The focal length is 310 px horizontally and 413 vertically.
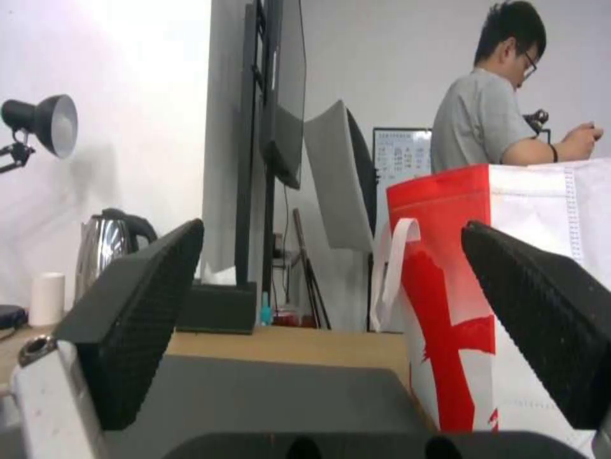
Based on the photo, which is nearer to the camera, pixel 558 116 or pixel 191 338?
pixel 191 338

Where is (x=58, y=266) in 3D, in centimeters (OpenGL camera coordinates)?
(-77.6, -8.5, -95.1)

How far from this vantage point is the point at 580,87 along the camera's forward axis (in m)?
2.77

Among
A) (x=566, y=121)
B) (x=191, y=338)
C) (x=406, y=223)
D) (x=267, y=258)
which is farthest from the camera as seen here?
(x=566, y=121)

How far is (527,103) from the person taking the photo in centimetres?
281.4

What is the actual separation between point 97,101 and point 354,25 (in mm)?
2630

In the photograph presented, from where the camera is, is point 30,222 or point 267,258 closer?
point 30,222

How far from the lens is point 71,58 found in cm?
95.2

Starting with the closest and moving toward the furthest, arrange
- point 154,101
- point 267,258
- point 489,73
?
point 154,101, point 489,73, point 267,258

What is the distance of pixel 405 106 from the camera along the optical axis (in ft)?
9.68

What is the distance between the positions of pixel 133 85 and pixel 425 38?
9.124 ft

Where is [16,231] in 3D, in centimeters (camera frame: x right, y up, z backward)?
(-90.7, -0.4, -95.5)

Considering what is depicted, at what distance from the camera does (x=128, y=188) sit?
37.10 inches

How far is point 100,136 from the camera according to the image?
94.6cm

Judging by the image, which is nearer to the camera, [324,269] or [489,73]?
[489,73]

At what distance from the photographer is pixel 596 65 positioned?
108.58 inches

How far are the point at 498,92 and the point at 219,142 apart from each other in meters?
0.97

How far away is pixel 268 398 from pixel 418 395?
238mm

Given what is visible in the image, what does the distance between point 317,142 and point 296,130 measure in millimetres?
651

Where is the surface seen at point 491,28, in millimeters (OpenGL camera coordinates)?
(732, 609, -1257)

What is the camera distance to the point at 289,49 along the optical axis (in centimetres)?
104.4

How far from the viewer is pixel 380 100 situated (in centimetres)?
297.7

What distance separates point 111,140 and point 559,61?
137.78 inches
